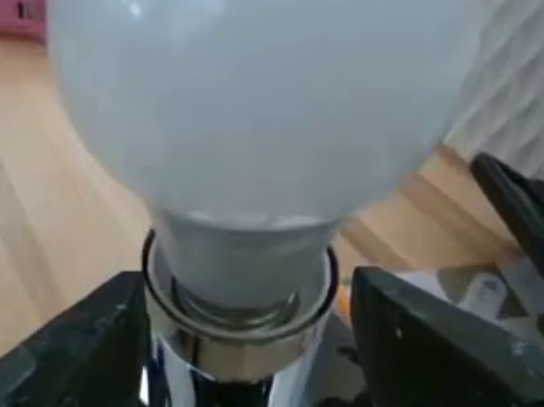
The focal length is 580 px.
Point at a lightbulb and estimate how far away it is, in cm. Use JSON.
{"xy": [263, 41], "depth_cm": 5.8}
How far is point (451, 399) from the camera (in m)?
0.074
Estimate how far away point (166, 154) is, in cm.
6.8
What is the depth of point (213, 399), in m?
0.111
